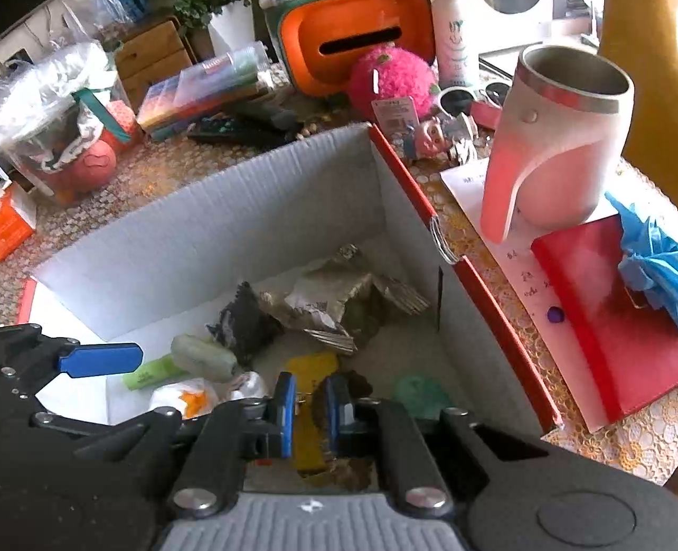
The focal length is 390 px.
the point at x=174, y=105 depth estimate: 48 cm.
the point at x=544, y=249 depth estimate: 26 cm.
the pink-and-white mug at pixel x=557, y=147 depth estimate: 21 cm.
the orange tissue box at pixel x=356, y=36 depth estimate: 39 cm.
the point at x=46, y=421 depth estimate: 10 cm.
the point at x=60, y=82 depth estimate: 37 cm.
